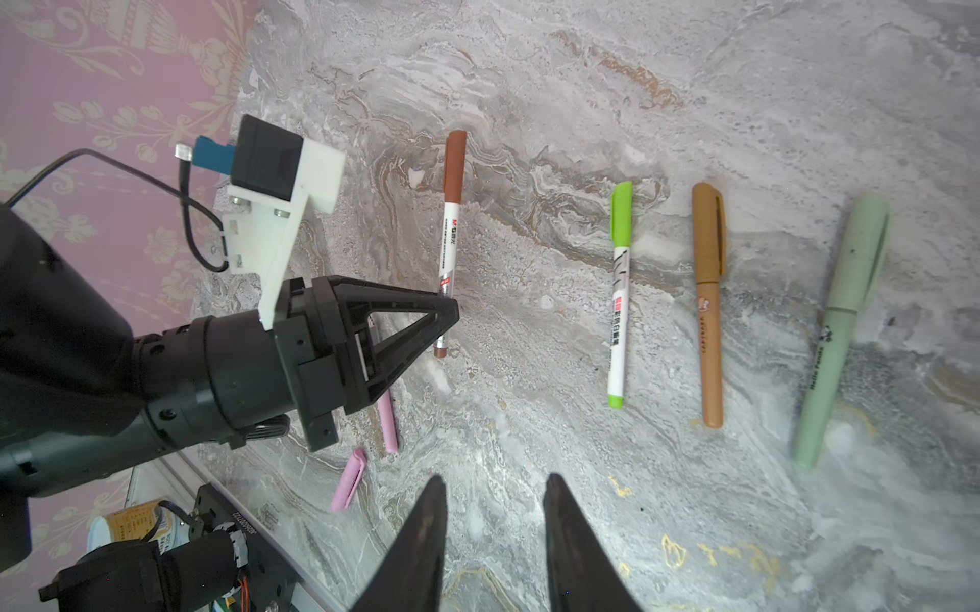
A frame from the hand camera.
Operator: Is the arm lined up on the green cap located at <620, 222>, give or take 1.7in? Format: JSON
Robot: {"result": false}
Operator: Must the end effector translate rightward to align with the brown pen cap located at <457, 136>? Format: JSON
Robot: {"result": false}
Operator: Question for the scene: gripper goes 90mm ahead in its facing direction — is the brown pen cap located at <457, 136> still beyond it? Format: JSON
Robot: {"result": true}
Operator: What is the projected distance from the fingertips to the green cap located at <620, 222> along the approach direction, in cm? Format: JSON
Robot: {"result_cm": 16.8}
